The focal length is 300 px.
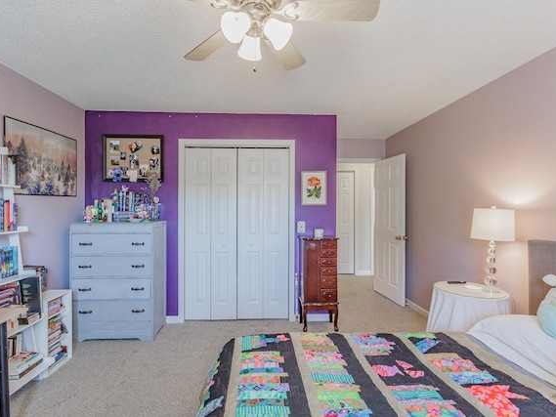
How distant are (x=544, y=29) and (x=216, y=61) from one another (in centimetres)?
213

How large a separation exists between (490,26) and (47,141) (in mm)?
3557

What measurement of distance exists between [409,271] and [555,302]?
2.47 meters

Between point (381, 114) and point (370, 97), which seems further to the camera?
point (381, 114)

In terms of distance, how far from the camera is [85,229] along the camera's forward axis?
114 inches

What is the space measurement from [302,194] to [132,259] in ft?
6.36

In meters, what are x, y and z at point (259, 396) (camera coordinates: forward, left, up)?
(1.19, 0.07, -0.74)

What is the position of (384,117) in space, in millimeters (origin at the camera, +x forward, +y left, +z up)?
(3693, -1278, 1093)

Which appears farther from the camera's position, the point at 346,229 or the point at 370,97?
the point at 346,229

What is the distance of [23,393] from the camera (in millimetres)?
2137

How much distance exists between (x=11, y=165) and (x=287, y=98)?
2.35 m

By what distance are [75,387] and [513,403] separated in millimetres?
2676

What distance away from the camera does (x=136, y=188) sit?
11.4 ft

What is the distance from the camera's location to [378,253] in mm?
4727

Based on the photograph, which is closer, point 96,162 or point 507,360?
point 507,360

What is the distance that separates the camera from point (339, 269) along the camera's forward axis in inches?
235

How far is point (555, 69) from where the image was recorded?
214 centimetres

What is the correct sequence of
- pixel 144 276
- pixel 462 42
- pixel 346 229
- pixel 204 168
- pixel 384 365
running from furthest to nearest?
pixel 346 229, pixel 204 168, pixel 144 276, pixel 462 42, pixel 384 365

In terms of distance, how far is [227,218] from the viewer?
3.56 metres

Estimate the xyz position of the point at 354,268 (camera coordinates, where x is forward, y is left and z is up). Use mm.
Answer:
(6011, -1491, -1169)

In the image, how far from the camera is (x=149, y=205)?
3.40 m

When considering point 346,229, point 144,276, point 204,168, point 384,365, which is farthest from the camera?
point 346,229

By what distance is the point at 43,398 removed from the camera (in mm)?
2081
